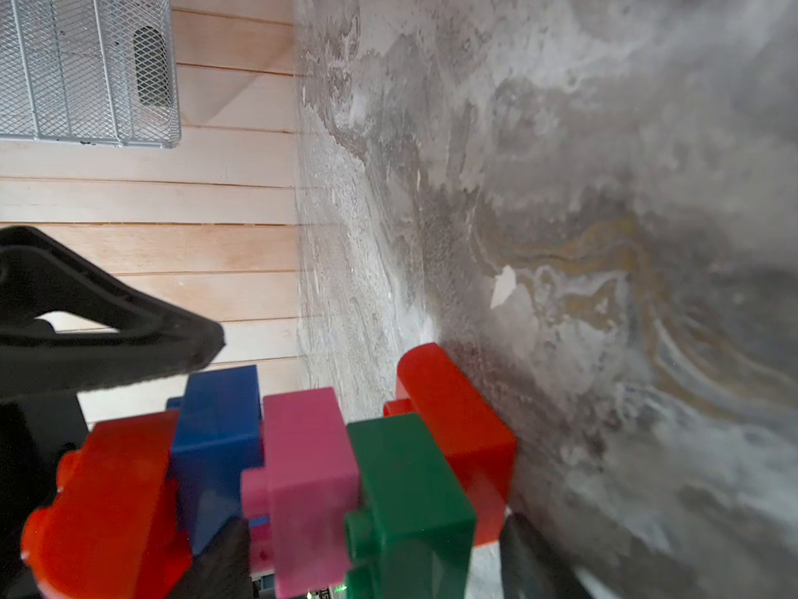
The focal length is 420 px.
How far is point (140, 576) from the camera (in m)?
0.073
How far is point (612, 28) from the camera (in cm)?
6.9
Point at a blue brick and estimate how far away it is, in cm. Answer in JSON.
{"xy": [217, 440], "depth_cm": 9.3}
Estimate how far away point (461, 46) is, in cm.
11.7
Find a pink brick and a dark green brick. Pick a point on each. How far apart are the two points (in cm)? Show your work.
Pink brick: at (304, 490), depth: about 8.2 cm
Dark green brick: at (409, 532), depth: about 7.5 cm
Gap across the image: about 2.0 cm
Depth gap = 8.2 - 7.5 = 0.7 cm
Straight-line distance = sqrt(gap across the image^2 + depth gap^2) = sqrt(2.0^2 + 0.7^2) = 2.1 cm
